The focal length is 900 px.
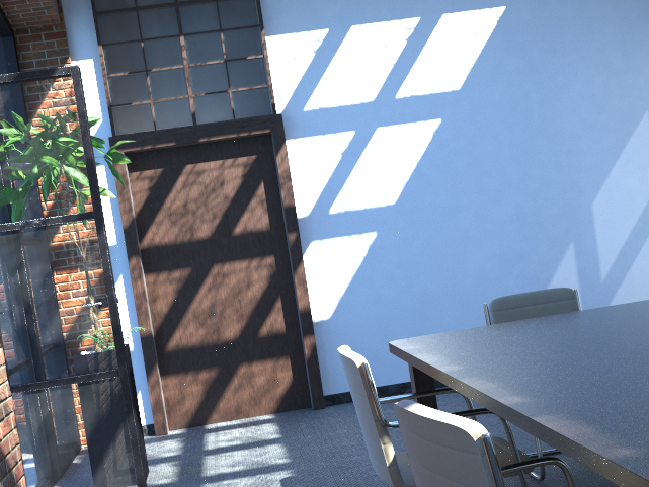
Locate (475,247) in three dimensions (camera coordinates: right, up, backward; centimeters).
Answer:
(127, -4, -759)

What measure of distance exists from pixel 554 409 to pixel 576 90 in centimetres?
558

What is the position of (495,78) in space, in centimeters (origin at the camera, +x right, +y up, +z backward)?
(143, 138, -762)

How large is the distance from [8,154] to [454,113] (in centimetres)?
406

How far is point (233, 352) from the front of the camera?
7390 millimetres

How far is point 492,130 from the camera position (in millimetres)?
7614

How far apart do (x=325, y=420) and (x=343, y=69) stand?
9.40ft

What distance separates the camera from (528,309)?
5074mm

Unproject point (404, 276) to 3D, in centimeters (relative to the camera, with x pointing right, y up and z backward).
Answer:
(67, -28, -751)

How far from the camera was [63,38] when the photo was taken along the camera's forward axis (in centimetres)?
714

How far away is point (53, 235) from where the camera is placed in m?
4.63

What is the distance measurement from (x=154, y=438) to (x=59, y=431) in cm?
253

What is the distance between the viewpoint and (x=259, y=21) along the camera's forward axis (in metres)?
7.31

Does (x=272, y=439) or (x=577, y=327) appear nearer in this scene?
(x=577, y=327)

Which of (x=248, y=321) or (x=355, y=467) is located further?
(x=248, y=321)

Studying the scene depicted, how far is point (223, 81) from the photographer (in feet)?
24.0

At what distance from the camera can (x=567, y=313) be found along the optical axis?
4802 millimetres

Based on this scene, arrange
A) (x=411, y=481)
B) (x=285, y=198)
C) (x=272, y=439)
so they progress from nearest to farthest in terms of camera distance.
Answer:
(x=411, y=481)
(x=272, y=439)
(x=285, y=198)

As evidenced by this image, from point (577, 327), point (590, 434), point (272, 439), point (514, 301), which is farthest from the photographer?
point (272, 439)

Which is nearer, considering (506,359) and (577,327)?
(506,359)

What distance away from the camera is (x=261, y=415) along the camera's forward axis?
24.3ft

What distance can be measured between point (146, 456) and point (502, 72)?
4.26 metres

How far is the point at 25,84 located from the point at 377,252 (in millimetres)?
3593
